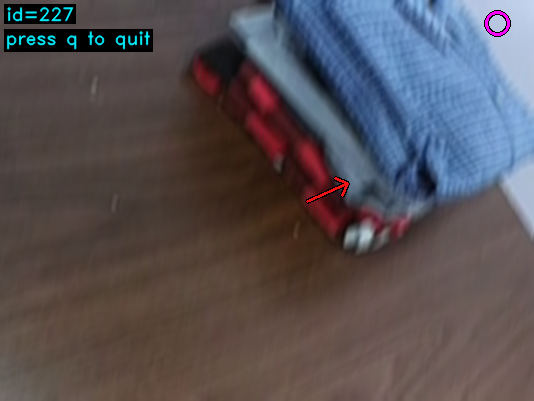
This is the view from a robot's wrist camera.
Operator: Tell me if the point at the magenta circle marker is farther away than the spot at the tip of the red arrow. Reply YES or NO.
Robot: YES.
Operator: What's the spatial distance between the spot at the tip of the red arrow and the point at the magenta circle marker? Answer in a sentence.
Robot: The straight-line distance between the spot at the tip of the red arrow and the point at the magenta circle marker is 39.8 centimeters.
